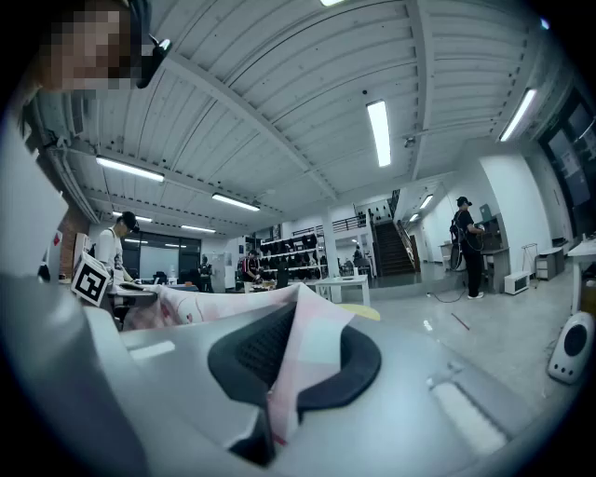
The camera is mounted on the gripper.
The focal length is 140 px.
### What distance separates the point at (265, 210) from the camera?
4.027 meters

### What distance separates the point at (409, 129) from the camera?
1.578 meters

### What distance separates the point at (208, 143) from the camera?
1.628 meters

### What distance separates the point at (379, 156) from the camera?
1.730 meters

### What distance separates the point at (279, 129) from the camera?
1.671 meters

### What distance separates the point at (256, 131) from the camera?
1.643 meters

